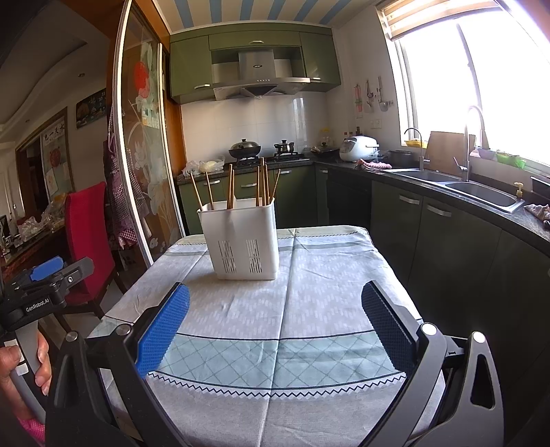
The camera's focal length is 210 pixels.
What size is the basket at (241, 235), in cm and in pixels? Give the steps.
Physical span ≈ 16.6 cm
Edge pixels: (235, 199), (242, 279)
Span in pixels = √((242 - 235)² + (279 - 199)²) = 80 px
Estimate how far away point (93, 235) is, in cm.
88.3
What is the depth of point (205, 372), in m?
0.230
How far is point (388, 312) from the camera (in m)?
0.079
